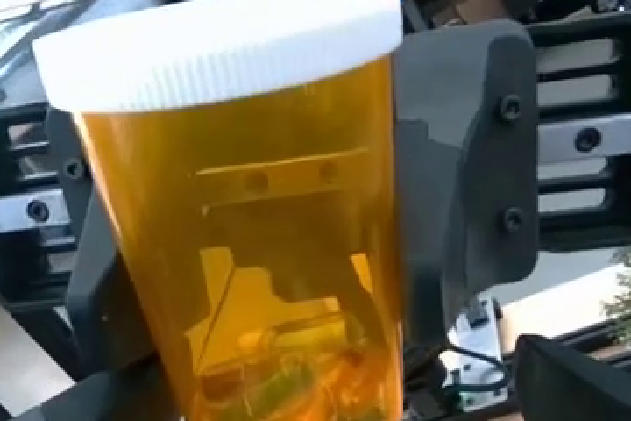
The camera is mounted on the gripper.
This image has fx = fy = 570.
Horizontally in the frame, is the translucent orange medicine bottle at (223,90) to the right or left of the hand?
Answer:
Left.
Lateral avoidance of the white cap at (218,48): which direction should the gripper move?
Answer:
Right.
